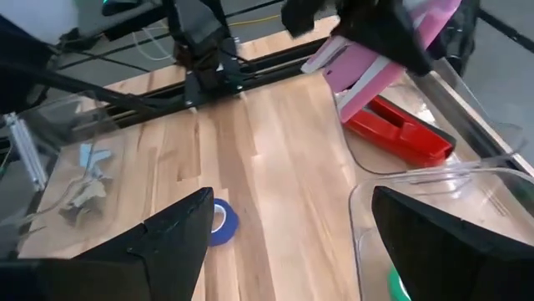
If the blue tape roll and the pink stapler swapped places, which way would the blue tape roll have to move across the image, right or left?

right

Suppose a radar at the camera lens pinged once. Would the echo off the pink stapler arrive after the echo off the blue tape roll?

no

If the blue tape roll were turned to face away from the pink stapler, which way would it face in the image, right or left?

left

If you set aside whichever of the pink stapler and the blue tape roll is farther from the camera, is the blue tape roll what remains?

no

